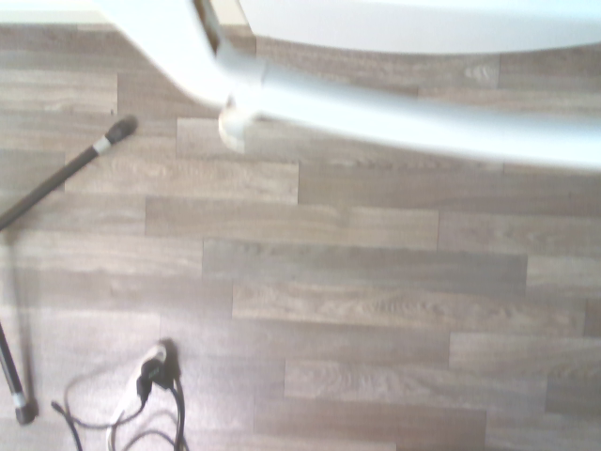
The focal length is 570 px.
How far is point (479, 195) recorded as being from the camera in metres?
0.97

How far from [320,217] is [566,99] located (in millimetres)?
459

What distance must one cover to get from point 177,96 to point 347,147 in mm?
311

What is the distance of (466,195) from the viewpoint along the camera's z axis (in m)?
0.97

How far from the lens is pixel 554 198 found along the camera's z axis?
0.96m

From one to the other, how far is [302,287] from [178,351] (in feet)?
0.81

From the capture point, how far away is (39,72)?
100.7 centimetres

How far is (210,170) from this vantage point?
1.00 metres

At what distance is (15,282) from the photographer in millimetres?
1026

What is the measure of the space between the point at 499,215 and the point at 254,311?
452 mm

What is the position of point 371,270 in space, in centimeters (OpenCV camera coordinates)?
(12.1, 8.7, 98.7)

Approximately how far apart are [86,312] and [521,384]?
30.23 inches

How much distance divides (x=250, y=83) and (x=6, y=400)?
3.388ft

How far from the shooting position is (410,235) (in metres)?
0.98

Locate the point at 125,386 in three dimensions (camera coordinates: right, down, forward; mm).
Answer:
(-314, 297, 1023)

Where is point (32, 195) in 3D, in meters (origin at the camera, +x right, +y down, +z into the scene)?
(-0.465, -0.042, 0.992)

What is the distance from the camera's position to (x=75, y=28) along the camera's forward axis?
3.269 feet

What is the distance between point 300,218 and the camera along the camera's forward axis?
99.4cm
